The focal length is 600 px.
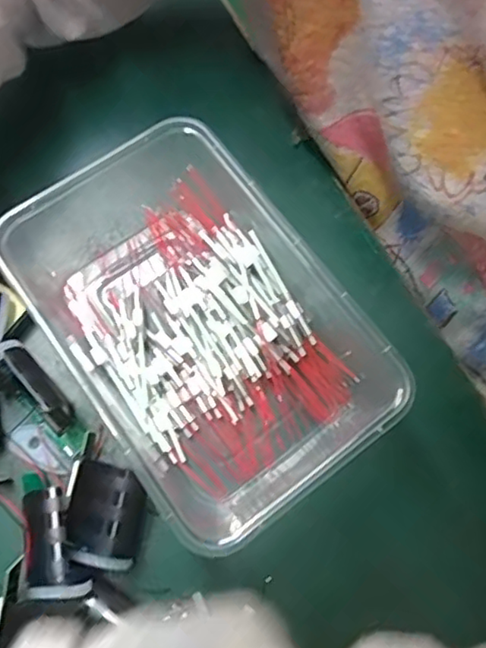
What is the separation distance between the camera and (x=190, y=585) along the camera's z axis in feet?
0.863

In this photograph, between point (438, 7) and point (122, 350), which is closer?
point (438, 7)

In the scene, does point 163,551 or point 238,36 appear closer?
point 163,551

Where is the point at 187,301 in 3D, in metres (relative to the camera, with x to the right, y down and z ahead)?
(-0.027, -0.011, 0.293)

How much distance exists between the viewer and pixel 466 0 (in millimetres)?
208

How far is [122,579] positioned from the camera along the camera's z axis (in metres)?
0.261

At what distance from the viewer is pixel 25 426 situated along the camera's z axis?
0.917ft

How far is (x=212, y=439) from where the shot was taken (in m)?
0.285

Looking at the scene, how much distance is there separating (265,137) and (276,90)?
0.106 feet

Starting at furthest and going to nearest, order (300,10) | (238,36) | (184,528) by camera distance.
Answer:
1. (238,36)
2. (300,10)
3. (184,528)

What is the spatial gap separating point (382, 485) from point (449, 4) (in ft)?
0.662

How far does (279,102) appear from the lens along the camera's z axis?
1.151 ft

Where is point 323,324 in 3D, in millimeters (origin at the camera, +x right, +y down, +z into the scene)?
(37, 0, 281)

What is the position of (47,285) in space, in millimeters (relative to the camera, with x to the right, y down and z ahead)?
(-98, -20, 299)

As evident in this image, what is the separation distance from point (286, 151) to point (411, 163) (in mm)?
95

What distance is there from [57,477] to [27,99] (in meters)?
0.199

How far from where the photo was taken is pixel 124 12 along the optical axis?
319 millimetres

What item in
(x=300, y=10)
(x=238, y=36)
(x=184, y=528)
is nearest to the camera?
(x=184, y=528)

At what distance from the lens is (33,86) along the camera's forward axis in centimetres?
31.9

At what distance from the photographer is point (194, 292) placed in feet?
0.961

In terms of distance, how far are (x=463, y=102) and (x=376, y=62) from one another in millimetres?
39

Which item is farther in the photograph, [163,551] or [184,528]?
[163,551]
